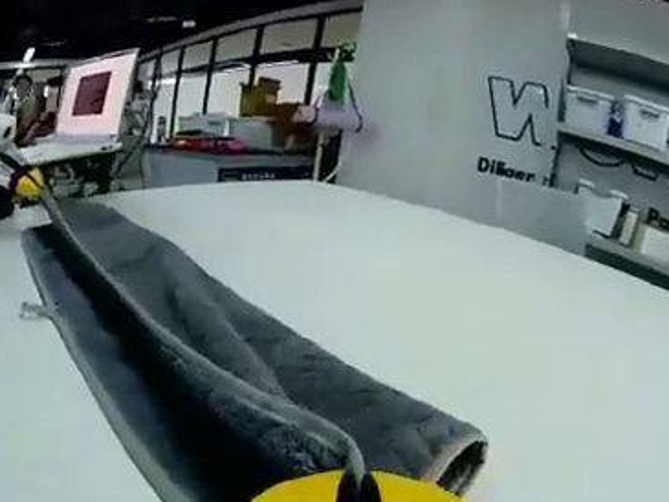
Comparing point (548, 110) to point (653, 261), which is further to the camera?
point (548, 110)

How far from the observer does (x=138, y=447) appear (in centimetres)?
18.7

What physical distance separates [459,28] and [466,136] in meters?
0.883

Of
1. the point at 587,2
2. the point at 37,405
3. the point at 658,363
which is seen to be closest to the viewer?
the point at 37,405

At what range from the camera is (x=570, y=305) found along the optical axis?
534 millimetres

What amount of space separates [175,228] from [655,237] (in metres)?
2.188

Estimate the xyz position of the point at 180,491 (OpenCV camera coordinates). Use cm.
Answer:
(-8.4, 12.4, 16.3)

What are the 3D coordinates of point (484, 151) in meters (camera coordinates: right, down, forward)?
(1.084, -0.753, 2.620)

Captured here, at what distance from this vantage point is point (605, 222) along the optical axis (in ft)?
5.846

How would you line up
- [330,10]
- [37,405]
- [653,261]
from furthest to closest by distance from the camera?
[330,10] > [653,261] > [37,405]

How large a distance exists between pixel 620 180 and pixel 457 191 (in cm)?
123.3

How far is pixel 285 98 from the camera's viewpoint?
14.237 ft

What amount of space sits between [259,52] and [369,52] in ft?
7.514

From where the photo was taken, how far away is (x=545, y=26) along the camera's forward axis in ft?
7.074

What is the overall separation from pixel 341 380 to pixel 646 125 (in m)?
2.054

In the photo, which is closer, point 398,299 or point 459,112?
point 398,299

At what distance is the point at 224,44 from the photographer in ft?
16.129

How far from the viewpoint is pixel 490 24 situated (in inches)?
94.24

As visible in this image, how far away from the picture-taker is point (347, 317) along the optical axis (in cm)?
40.2

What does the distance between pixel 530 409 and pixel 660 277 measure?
2.383m

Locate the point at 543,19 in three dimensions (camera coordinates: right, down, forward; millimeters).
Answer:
(1468, -1753, 2151)

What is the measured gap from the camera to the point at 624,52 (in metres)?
1.465

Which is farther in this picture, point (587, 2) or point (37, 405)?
point (587, 2)
